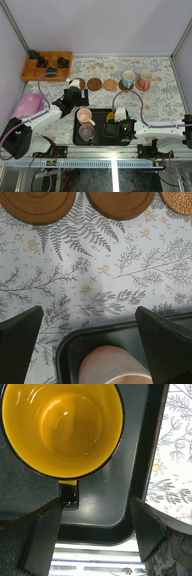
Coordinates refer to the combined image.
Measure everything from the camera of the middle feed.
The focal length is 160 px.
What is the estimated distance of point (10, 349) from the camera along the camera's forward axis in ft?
0.296

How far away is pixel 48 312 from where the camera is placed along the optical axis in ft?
0.707

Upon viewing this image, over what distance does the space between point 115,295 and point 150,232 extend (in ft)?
0.375

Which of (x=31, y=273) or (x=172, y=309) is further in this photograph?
(x=172, y=309)

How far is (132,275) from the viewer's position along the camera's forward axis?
240 mm

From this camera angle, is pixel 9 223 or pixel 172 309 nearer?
pixel 9 223

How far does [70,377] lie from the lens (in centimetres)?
21.7

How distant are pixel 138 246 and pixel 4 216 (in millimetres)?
194

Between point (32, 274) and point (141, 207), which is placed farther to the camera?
point (141, 207)

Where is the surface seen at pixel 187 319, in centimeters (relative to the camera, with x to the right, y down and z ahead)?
(15.0, 5.2, 25.5)

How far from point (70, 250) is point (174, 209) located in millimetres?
179

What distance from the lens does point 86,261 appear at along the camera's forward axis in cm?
22.7

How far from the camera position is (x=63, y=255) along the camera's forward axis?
0.724ft

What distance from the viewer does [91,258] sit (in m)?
0.228

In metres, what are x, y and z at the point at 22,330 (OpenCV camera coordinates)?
(-0.051, 0.029, 0.106)

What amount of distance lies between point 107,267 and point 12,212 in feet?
0.481

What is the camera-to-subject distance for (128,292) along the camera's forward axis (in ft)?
0.782
